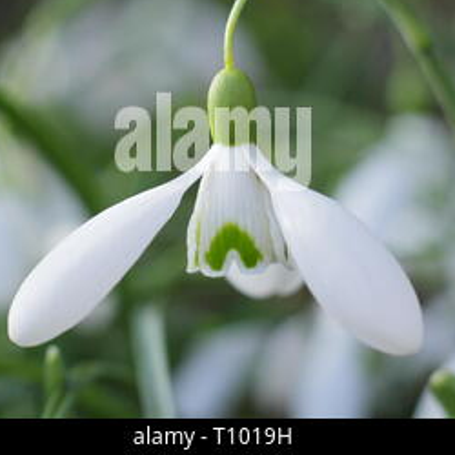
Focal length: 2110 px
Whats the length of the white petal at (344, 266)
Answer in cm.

Approximately 2.5 centimeters.

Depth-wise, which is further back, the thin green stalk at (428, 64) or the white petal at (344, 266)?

The thin green stalk.

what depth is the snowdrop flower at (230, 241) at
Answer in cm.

Approximately 22.3 centimeters.

